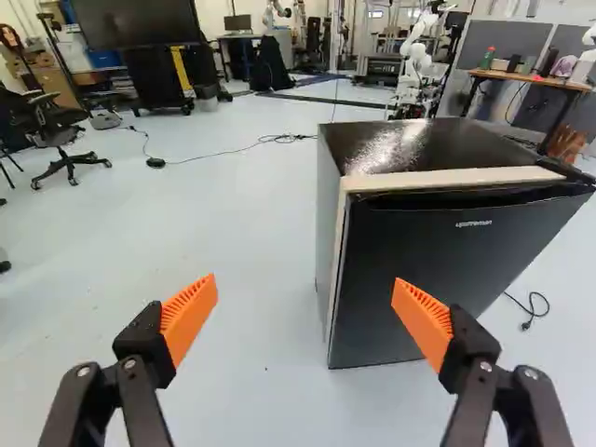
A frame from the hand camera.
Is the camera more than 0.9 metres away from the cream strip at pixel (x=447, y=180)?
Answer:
No
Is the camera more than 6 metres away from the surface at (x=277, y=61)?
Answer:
No
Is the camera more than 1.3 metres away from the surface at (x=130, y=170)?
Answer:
Yes
